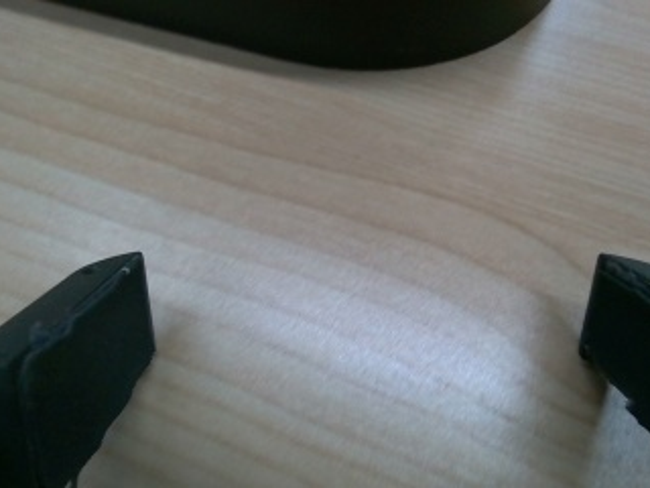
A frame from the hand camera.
* **measured depth of the spot at pixel <232, 291>:** 102 mm.
* **measured depth of the spot at pixel <254, 90>:** 130 mm.
* **measured depth of the spot at pixel <423, 59>:** 131 mm.
* **measured depth of the spot at pixel <66, 210>:** 112 mm.
* **measured depth of the spot at pixel <510, 346>:** 96 mm.
* **measured depth of the spot at pixel <202, 68>:** 134 mm.
* **Distance (the spot at pixel <254, 90>, the spot at pixel <202, 68>):** 19 mm.
* **viewer distance to the spot at pixel <590, 27>:** 140 mm.
